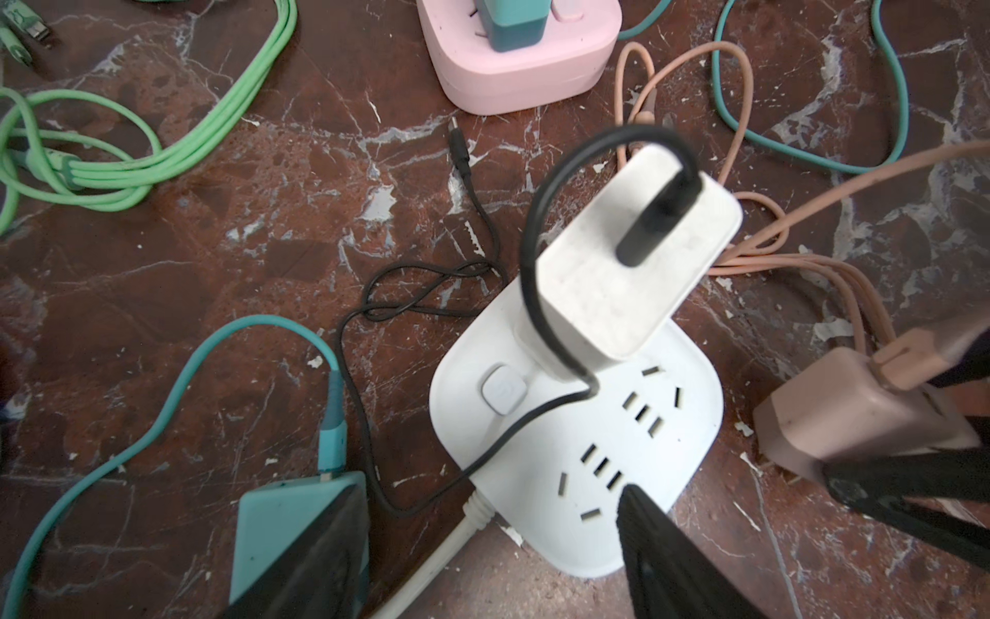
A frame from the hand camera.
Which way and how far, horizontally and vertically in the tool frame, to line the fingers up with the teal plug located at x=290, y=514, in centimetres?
left 7.1 cm, then down 2.9 cm

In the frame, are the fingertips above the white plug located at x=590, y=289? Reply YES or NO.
NO

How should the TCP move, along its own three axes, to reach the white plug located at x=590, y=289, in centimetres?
right 2.4 cm, then up 5.4 cm, then forward 1.4 cm

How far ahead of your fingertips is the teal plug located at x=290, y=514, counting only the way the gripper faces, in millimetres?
19 mm

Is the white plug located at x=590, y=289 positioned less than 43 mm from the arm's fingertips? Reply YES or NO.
NO

